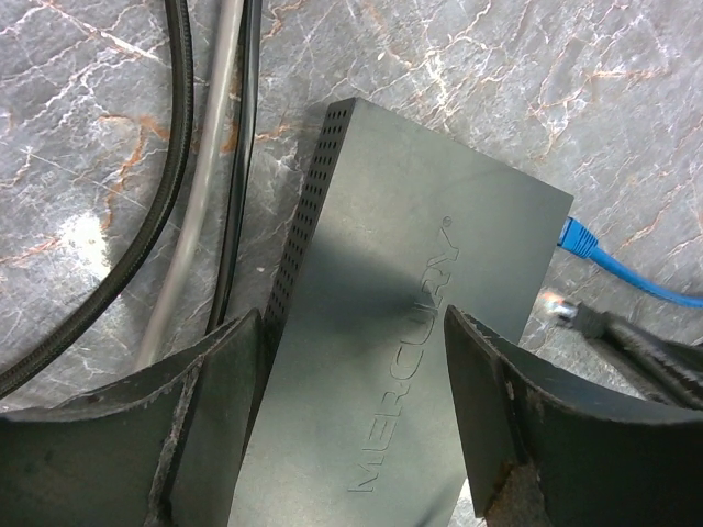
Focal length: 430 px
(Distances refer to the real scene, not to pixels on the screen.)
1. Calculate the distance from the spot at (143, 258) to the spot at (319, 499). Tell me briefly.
That's roughly 10.6 cm.
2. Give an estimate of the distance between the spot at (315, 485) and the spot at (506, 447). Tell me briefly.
Looks like 9.2 cm.
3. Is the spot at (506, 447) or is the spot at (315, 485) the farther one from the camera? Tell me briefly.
The spot at (315, 485), I'd say.
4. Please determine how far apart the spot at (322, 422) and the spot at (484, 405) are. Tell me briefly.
Just about 6.7 cm.
